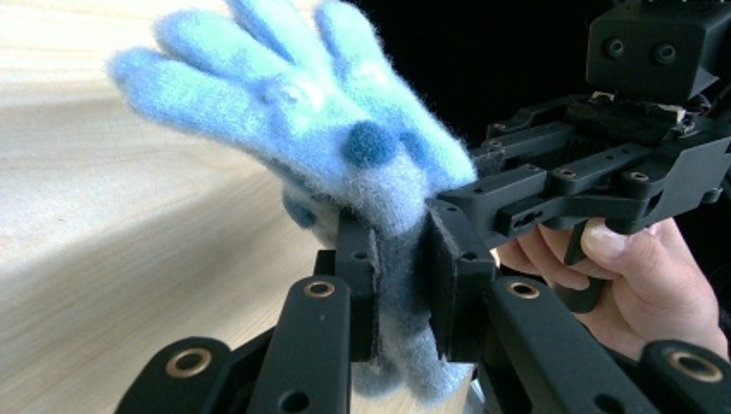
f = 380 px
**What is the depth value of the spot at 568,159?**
Roughly 17.5 centimeters

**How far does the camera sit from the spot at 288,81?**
Roughly 9.0 centimeters

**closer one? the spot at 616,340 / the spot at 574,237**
The spot at 574,237

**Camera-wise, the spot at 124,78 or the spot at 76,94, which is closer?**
The spot at 124,78

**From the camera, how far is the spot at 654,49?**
Roughly 15.2 centimeters

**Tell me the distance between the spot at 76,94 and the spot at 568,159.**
Roughly 22.8 centimeters

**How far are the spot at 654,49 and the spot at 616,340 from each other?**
Roughly 15.0 centimeters

